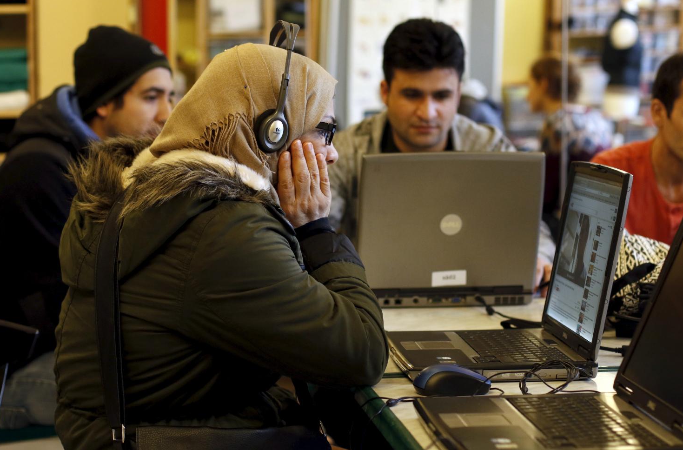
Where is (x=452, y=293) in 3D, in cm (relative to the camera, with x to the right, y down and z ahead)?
(27, 16, 176)

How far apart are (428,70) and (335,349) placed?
1317 mm

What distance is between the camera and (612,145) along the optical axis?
425 cm

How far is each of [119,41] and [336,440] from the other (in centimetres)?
153

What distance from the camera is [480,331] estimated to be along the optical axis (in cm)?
149

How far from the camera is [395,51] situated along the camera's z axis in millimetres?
2285

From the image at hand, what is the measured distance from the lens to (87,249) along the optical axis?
1211mm

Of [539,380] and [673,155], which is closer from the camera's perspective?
[539,380]

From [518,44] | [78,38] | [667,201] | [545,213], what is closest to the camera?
[667,201]

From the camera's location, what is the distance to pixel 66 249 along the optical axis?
1.28 meters

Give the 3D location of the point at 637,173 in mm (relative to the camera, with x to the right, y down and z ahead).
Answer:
(881, -153, 2199)

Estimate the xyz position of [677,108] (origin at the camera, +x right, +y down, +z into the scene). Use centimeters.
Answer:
(97, -34, 214)

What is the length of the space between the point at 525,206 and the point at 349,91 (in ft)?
10.1

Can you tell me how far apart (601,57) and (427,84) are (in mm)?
4769

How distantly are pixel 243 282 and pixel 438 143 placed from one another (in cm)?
139

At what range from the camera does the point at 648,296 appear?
4.95ft

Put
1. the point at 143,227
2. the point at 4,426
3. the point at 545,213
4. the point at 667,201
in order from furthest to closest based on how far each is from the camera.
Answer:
the point at 545,213, the point at 667,201, the point at 4,426, the point at 143,227

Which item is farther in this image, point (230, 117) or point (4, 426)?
point (4, 426)

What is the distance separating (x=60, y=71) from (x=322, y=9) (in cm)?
163

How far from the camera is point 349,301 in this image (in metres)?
1.21

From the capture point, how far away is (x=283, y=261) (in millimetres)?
1143

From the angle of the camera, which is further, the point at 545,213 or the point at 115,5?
the point at 115,5

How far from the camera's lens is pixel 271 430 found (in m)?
1.19
